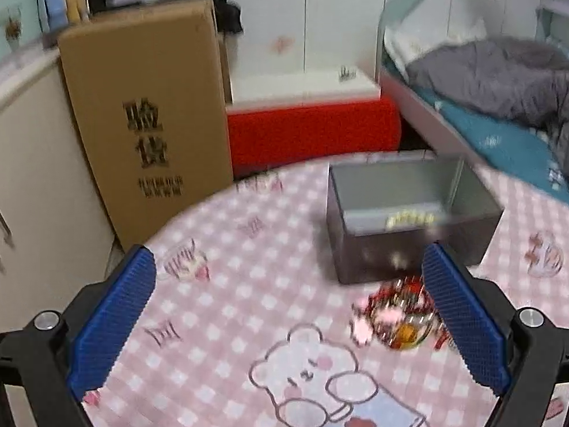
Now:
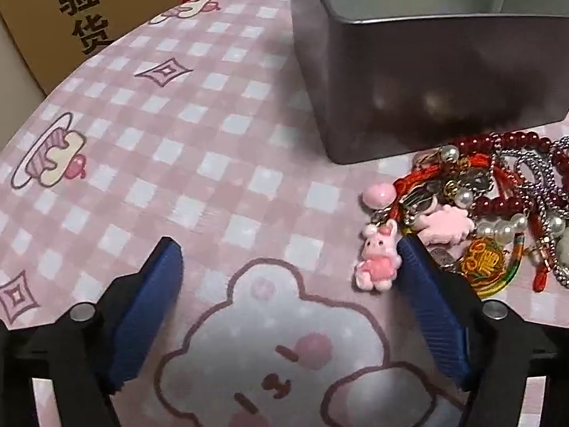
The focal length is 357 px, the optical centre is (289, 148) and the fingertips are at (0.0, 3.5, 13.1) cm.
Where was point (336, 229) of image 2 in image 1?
[339, 314]
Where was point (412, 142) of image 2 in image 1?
[382, 276]
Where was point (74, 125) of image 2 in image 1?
[197, 248]
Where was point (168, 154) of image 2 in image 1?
[258, 274]
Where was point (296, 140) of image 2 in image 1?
[324, 272]
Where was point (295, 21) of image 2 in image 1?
[328, 205]
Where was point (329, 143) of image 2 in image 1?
[339, 274]
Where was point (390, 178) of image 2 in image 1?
[368, 295]
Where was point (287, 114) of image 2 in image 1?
[320, 258]
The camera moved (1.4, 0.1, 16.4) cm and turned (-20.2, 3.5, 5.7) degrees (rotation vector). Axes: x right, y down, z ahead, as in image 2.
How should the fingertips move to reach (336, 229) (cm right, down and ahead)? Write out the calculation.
Same point in image 1: (339, 314)
Lens distortion: too large to triangulate
Depth ≈ 12.8 cm
Right of the camera = (x - centre x) × depth / focal length = (336 - 289) × 12.8 / 357 = 1.7 cm
Down from the camera = (y - centre y) × depth / focal length = (229 - 148) × 12.8 / 357 = 2.9 cm
Offset = (right, down, depth) - fingertips = (1.7, 2.9, 12.8) - (0.0, 3.5, 13.1) = (1.7, -0.6, -0.3) cm
Between the fingers? yes
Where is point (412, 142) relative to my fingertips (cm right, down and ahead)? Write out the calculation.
Same point in image 1: (382, 276)
Lens distortion: too large to triangulate
Depth ≈ 14.2 cm
Right of the camera ≈ 5.1 cm
Down from the camera ≈ -0.3 cm
Offset = (right, down, depth) - fingertips = (5.1, -0.3, 14.2) - (0.0, 3.5, 13.1) = (5.1, -3.8, 1.1) cm
Between the fingers? no
